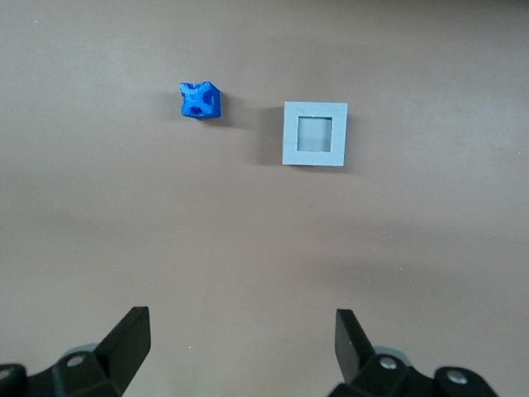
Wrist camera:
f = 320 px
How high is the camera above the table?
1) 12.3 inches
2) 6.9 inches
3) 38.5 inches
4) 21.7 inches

4

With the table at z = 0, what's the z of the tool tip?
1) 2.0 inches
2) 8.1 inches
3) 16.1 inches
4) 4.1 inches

3

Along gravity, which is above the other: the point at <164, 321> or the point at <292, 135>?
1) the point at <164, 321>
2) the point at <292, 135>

2

